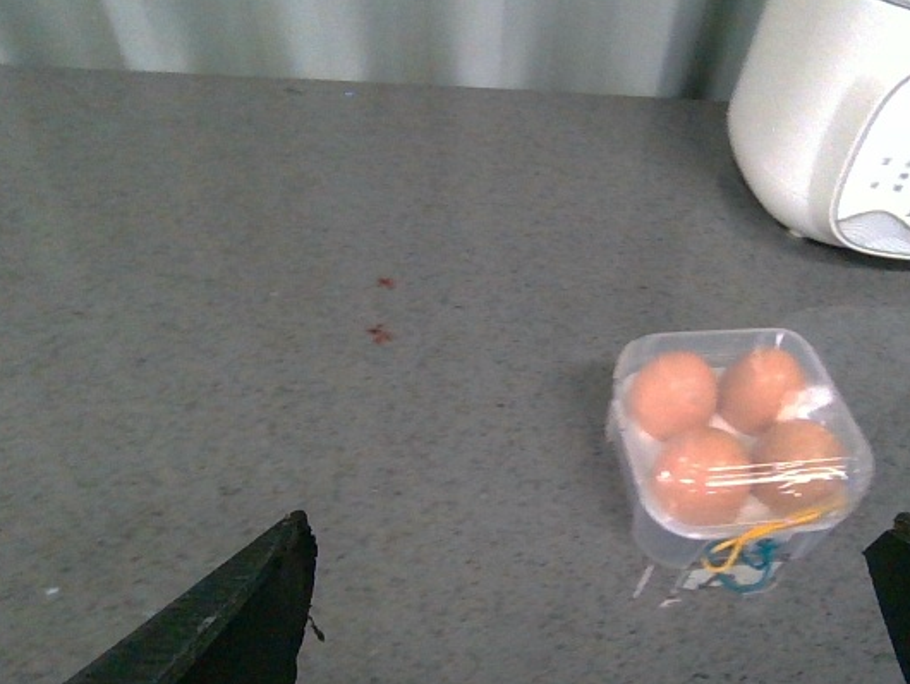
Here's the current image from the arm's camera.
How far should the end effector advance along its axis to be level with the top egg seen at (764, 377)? about 0.20 m
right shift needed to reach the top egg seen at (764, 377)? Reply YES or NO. YES
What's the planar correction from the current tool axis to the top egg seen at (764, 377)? right 0.10 m; down 0.08 m
